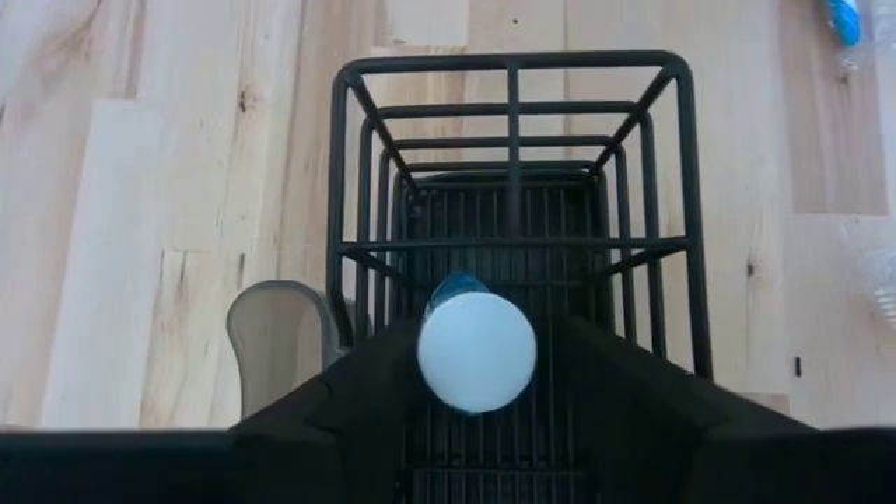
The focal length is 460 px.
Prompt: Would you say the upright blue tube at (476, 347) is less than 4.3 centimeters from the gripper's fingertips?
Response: yes

